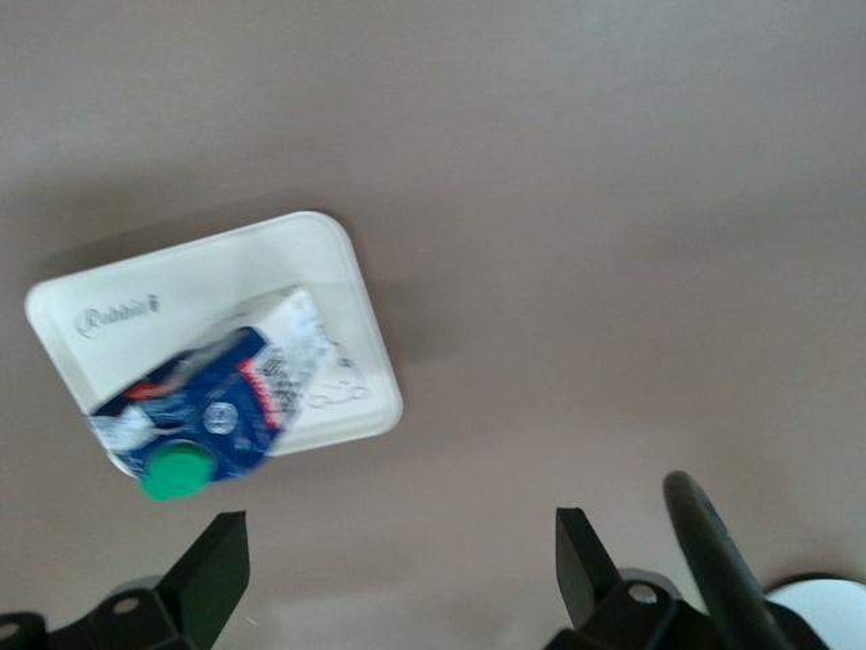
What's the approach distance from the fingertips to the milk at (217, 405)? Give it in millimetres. Roughly 127 millimetres.
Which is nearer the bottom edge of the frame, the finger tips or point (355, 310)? The finger tips are closer to the bottom edge than point (355, 310).
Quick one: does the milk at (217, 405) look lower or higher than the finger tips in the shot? The milk at (217, 405) is higher in the shot.
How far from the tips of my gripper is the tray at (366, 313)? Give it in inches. About 12.0 inches straight-line.
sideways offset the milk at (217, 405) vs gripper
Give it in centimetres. 10.9 centimetres left to line up with the milk at (217, 405).
